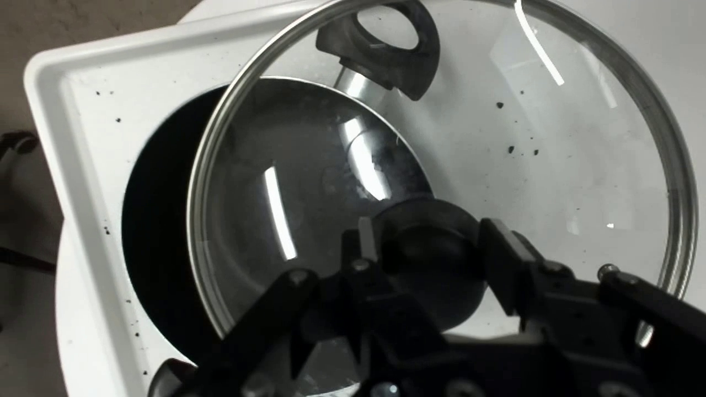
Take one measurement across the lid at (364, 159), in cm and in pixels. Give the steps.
Real span ≈ 23.6 cm
Opposite edges: (192, 174), (680, 134)
Span in the image = √((680 - 192)² + (174 - 134)²) = 490 px
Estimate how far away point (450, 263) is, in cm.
15.3
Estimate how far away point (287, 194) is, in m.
0.218
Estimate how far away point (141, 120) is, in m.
0.395
